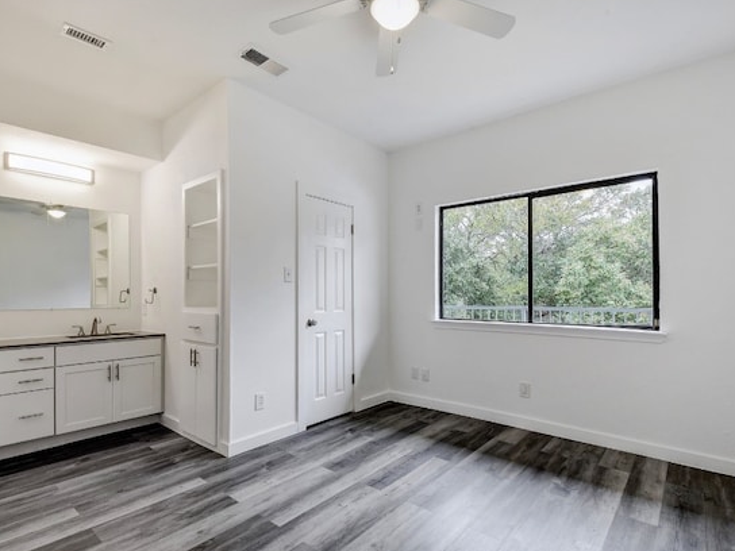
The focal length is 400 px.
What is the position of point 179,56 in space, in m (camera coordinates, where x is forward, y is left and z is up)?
(2.62, 1.26, 1.47)

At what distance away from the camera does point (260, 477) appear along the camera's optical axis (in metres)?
2.54

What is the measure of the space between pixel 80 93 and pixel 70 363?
2.11 meters

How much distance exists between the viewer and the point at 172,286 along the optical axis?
11.5 feet

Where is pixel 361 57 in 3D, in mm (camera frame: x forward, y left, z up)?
(2653, 45, 1455)

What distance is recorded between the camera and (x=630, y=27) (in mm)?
2377

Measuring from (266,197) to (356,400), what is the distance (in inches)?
84.1

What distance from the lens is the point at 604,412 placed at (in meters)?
3.09

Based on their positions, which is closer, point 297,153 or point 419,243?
point 297,153

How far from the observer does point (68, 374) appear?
3011mm

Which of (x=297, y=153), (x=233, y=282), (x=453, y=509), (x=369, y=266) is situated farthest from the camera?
(x=369, y=266)

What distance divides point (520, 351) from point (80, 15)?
387 centimetres

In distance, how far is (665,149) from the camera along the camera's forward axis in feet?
9.47

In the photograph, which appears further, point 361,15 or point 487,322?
point 487,322

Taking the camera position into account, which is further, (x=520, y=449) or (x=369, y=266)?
(x=369, y=266)

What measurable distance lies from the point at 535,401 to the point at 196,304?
3.01m

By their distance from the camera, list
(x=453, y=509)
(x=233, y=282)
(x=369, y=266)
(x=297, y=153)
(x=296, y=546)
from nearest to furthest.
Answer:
1. (x=296, y=546)
2. (x=453, y=509)
3. (x=233, y=282)
4. (x=297, y=153)
5. (x=369, y=266)

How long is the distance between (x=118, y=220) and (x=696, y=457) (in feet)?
16.6

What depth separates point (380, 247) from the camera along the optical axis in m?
4.35

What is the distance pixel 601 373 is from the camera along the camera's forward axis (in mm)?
3103

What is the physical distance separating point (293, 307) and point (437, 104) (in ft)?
6.85

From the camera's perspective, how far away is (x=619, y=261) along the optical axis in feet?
10.4

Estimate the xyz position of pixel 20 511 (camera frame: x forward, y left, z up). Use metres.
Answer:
(2.11, 1.90, -1.29)
